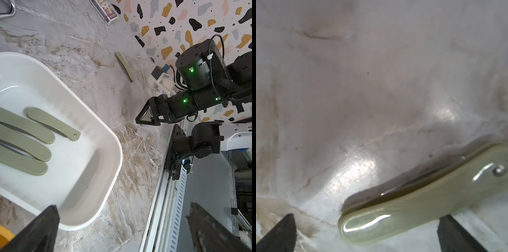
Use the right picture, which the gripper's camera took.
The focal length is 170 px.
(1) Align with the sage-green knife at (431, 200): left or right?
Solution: right
